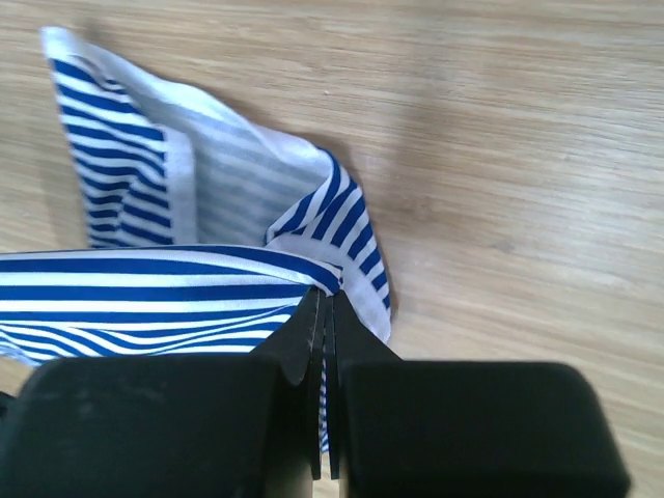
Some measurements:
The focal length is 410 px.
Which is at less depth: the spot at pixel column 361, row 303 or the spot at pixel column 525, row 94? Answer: The spot at pixel column 525, row 94.
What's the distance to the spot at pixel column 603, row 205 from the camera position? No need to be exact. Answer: 146 mm.
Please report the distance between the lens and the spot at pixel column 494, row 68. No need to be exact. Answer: 140 mm.
